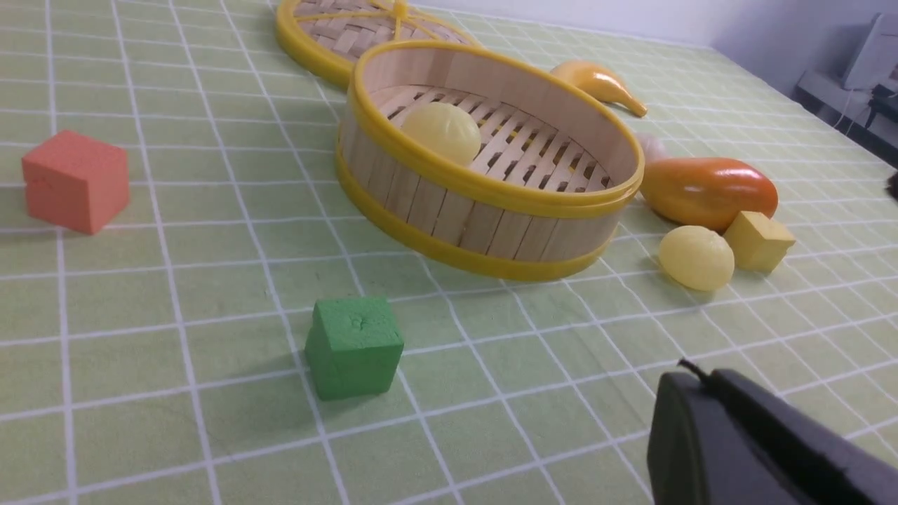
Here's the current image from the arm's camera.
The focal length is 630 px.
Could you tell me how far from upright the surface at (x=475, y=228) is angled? 0 degrees
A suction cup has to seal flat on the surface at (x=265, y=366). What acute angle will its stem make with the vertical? 0 degrees
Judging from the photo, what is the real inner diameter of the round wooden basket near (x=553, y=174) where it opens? 21 cm
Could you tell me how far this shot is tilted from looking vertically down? 54 degrees
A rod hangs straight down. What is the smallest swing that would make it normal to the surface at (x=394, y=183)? 87 degrees
